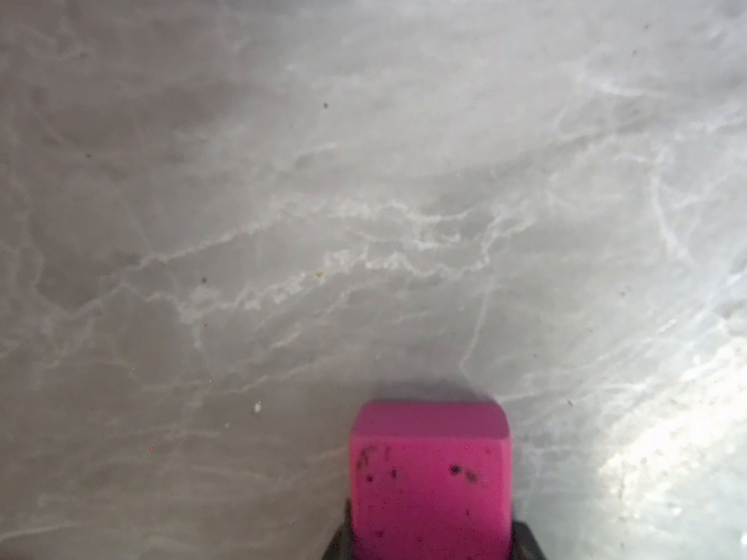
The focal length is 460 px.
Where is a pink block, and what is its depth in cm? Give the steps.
Position in the image: (429, 454)
Edges: (354, 554), (508, 554)
Apparent size = 508 - 354 = 154 px
Actual size ≈ 2.8 cm
Depth = focal length * actual size / apparent size = 460 * 2.8 / 154 = 8.4 cm
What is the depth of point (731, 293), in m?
0.085
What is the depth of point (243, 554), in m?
0.104
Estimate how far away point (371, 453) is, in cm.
8.0
